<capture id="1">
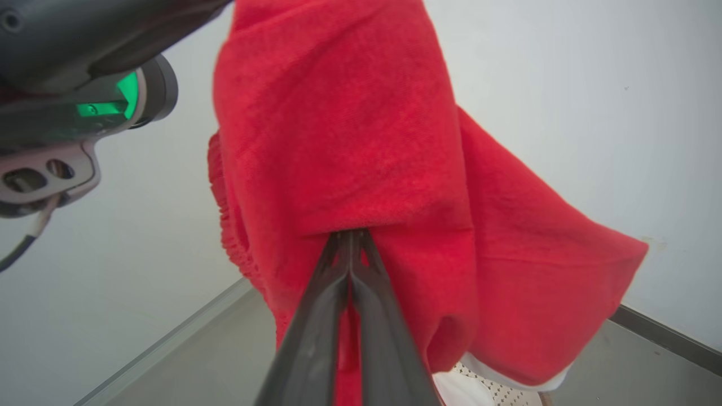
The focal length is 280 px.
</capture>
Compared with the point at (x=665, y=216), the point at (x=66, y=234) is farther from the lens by 5.0 inches.
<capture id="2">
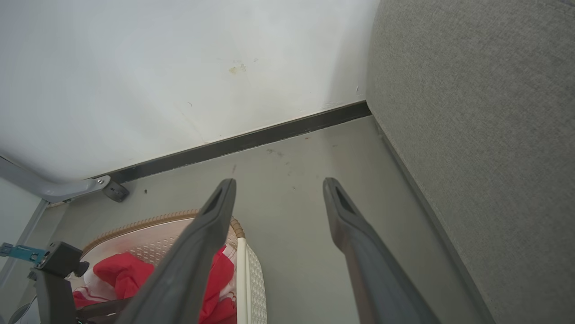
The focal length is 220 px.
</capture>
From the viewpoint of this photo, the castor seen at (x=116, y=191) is 23.4 inches away.
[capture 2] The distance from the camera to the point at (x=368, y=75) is 15.7 inches.
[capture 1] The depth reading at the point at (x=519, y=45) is 16.7 inches.
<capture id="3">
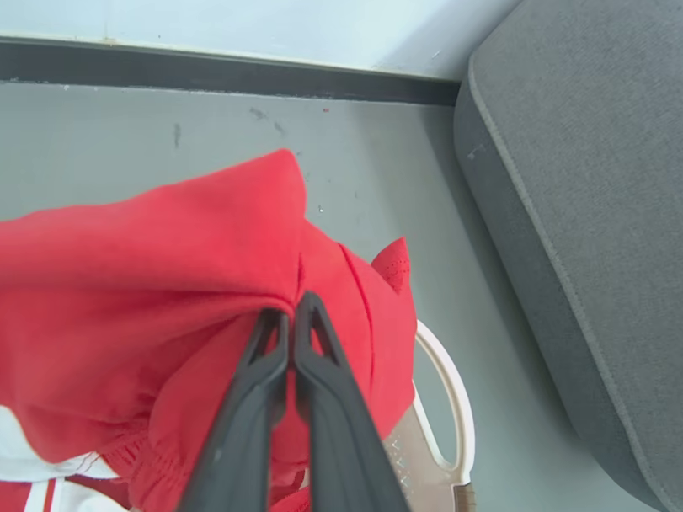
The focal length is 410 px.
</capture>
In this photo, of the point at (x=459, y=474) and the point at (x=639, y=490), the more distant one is the point at (x=639, y=490).
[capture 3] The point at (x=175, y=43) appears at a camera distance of 16.2 inches.
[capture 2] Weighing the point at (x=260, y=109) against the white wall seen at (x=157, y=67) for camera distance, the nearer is the white wall seen at (x=157, y=67).
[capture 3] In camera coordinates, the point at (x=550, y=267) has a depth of 18.5 inches.
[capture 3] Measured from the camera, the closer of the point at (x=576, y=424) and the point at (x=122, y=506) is the point at (x=122, y=506).
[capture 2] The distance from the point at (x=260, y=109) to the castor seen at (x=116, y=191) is 18.0 inches.
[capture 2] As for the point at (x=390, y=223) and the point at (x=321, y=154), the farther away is the point at (x=321, y=154).
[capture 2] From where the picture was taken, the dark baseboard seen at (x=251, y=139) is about 23.2 inches away.
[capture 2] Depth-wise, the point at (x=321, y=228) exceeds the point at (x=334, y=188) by 13.1 inches.
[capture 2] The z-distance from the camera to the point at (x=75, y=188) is 23.7 inches.
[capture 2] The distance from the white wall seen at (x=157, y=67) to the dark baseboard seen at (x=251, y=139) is 10.0 inches.
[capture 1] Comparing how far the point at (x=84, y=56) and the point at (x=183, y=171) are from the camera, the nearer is the point at (x=84, y=56).
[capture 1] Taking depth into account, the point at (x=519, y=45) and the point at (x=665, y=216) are 13.3 inches apart.
